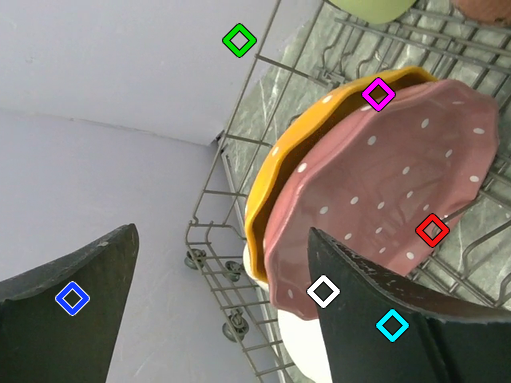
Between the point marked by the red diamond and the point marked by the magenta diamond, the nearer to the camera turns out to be the point marked by the magenta diamond.
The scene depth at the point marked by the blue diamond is 8.8 centimetres.
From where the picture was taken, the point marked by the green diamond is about 47.4 centimetres away.
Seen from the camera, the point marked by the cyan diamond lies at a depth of 7.0 centimetres.
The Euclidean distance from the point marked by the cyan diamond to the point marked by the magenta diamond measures 17.5 centimetres.
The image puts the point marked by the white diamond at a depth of 12.3 centimetres.
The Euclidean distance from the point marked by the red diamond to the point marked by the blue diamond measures 26.6 centimetres.
